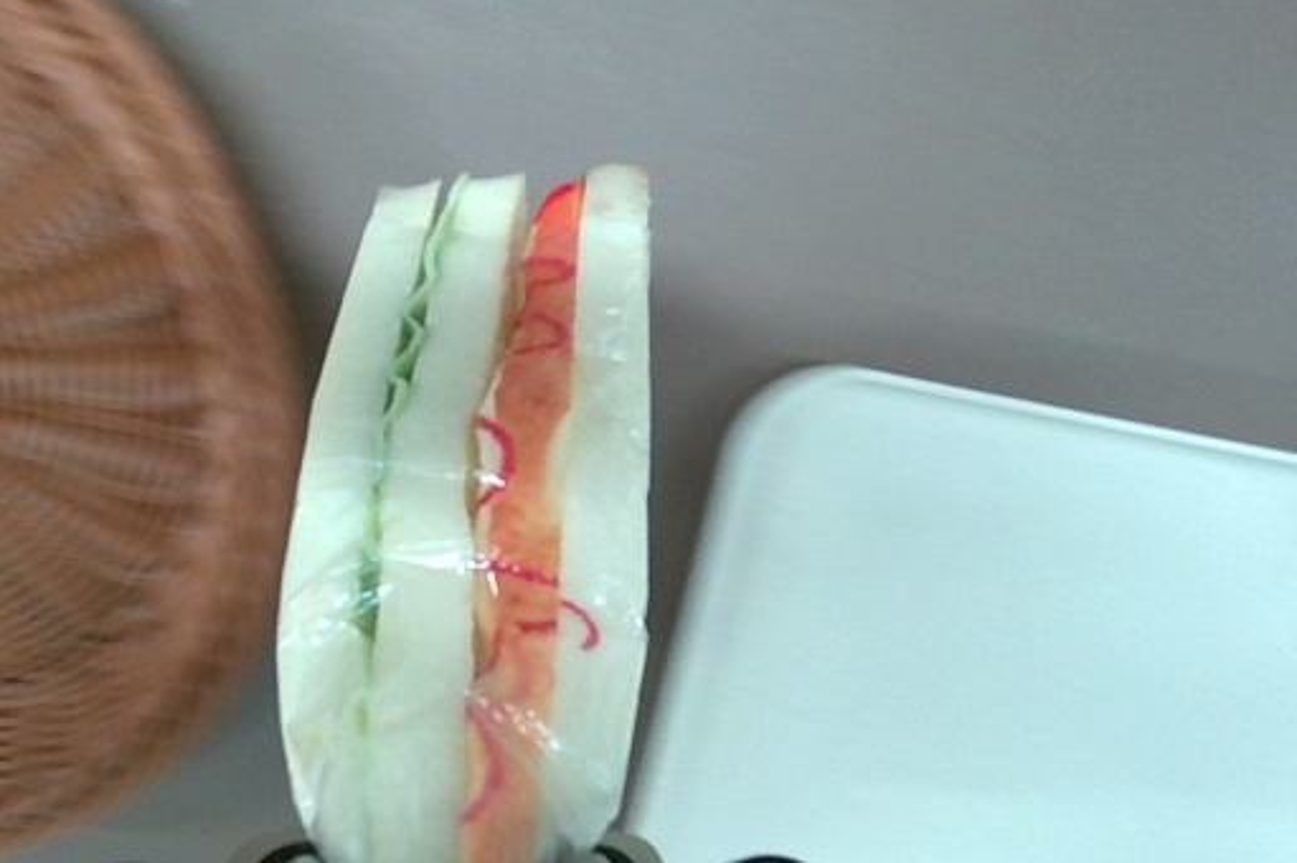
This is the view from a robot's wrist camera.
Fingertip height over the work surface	160 millimetres.
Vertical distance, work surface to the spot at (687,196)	0 millimetres.
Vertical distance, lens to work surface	300 millimetres.
